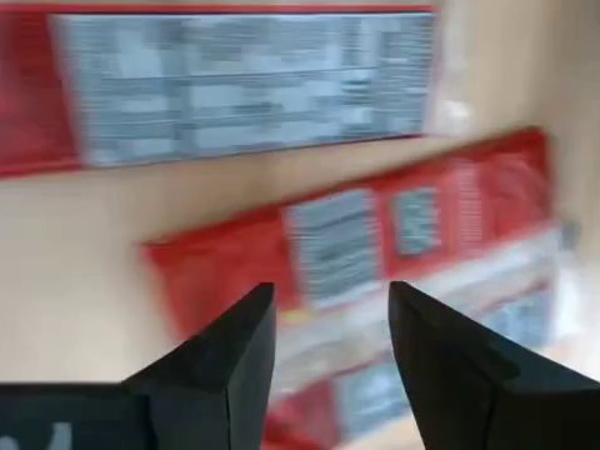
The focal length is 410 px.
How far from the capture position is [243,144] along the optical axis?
121 millimetres

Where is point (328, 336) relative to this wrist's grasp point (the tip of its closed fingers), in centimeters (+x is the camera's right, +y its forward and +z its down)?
(0.1, 4.7, 2.4)

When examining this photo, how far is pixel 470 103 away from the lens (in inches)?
6.23

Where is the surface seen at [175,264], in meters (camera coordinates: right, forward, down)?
(-0.039, 0.128, 0.012)

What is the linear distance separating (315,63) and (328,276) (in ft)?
0.238

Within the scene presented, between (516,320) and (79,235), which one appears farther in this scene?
(516,320)

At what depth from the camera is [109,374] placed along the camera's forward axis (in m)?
0.137

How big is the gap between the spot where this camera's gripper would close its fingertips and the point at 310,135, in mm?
51

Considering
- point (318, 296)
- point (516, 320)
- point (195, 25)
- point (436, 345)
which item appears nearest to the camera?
point (436, 345)

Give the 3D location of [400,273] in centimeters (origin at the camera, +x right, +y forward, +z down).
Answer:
(3.9, 15.9, 1.9)

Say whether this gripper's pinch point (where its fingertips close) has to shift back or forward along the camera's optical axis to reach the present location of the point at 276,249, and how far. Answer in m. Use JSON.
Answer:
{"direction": "forward", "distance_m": 0.029}

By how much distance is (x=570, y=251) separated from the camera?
0.194m

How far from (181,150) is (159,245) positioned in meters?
0.032

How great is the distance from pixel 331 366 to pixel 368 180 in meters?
0.075

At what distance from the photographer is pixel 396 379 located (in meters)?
0.173

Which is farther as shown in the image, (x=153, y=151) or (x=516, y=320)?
(x=516, y=320)

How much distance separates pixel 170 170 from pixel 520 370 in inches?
4.18

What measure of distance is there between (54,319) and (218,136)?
77 mm

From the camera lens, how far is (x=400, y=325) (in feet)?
0.314

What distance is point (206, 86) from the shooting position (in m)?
0.113

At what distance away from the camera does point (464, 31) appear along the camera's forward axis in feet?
0.497

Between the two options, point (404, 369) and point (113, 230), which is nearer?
point (404, 369)

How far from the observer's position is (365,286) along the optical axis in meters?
0.155

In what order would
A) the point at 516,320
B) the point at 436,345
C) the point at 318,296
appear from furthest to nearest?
1. the point at 516,320
2. the point at 318,296
3. the point at 436,345

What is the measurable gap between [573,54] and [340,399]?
0.172 metres

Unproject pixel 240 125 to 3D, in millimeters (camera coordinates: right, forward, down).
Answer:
(-17, 119, -29)

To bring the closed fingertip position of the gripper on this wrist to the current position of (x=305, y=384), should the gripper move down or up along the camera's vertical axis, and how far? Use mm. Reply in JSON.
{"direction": "down", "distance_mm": 43}
